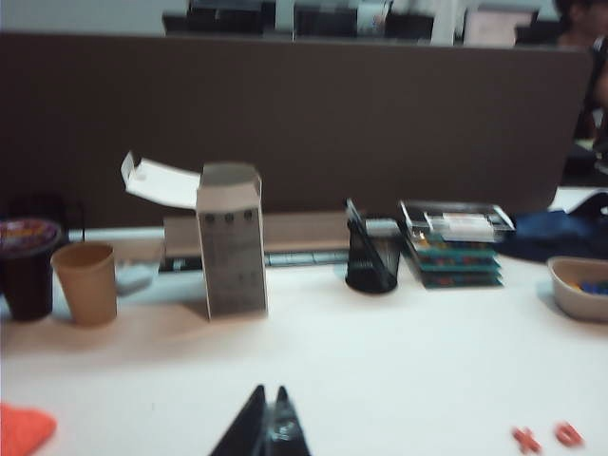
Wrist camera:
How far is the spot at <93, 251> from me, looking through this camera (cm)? 58.9 centimetres
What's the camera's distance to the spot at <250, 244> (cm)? 55.1 centimetres
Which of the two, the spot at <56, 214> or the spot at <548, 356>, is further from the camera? the spot at <56, 214>
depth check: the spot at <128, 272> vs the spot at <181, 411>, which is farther the spot at <128, 272>
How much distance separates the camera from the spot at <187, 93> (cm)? 70.8 centimetres
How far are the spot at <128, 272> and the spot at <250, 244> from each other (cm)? 24.2 centimetres
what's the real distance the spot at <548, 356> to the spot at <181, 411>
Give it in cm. 43.9 centimetres
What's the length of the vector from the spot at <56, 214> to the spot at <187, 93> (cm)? 30.3 centimetres
